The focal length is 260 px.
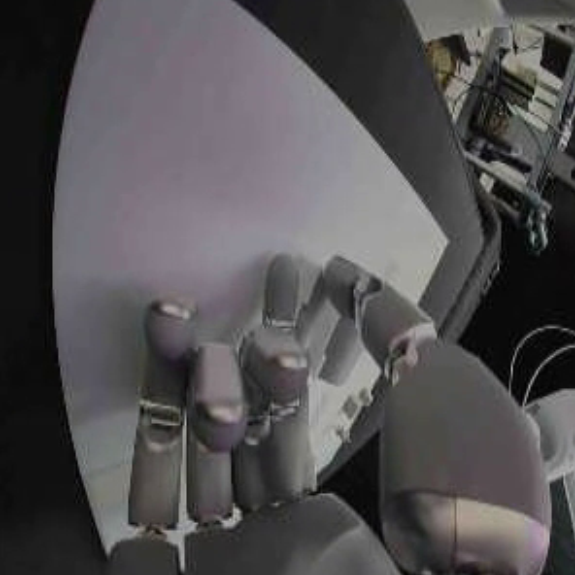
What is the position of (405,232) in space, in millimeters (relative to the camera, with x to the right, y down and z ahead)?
(98, -40, 207)

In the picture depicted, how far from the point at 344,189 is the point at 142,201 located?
0.101 metres

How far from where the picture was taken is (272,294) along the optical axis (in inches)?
5.05

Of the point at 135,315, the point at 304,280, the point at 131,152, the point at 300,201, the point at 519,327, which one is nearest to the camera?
the point at 131,152

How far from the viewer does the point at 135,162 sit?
0.074 metres

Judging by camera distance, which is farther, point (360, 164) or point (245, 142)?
point (360, 164)

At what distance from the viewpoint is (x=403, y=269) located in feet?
0.777

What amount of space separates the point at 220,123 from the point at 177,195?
0.025 metres

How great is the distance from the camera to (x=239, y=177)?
0.329 ft

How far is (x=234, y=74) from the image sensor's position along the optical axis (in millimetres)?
81

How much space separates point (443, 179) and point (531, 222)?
48.03 inches

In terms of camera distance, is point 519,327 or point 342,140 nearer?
point 342,140

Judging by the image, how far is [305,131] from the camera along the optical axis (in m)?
0.109

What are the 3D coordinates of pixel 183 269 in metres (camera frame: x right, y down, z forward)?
(-0.041, -0.007, 0.100)

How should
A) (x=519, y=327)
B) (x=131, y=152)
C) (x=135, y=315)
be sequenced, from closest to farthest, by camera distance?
1. (x=131, y=152)
2. (x=135, y=315)
3. (x=519, y=327)

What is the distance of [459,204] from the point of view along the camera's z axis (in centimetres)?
29.2

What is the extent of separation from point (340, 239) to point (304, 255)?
0.094 ft

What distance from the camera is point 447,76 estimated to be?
113.3 cm

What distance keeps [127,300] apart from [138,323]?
1.0 centimetres

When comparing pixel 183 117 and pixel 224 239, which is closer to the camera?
pixel 183 117

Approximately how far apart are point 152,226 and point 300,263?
7.8cm

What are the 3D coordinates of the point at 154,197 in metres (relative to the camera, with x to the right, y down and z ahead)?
(-0.045, -0.026, 0.082)

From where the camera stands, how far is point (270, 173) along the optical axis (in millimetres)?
108
